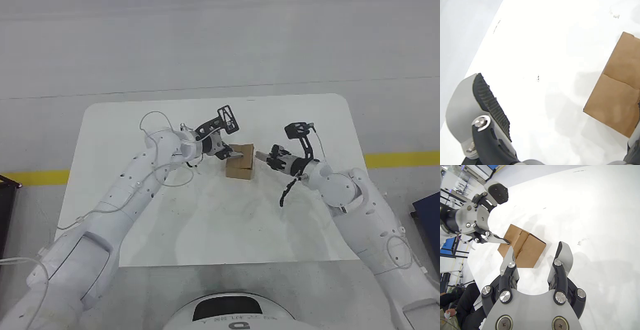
how far is the point at column 459, row 20 from the point at column 475, row 106 in real life
(A) 0.59 m (B) 1.68 m (C) 0.99 m
Answer: B
how far is the point at column 542, row 25 from the point at column 481, row 36 in real life
(A) 1.19 m (B) 2.43 m (C) 0.58 m
Answer: A
how far is the point at column 596, row 139 from the point at column 476, row 45 in real life
(A) 1.32 m (B) 2.71 m
Answer: A
the point at column 476, row 45 or the point at column 475, row 106 nearer to camera
(A) the point at column 475, row 106 (B) the point at column 476, row 45
Answer: A
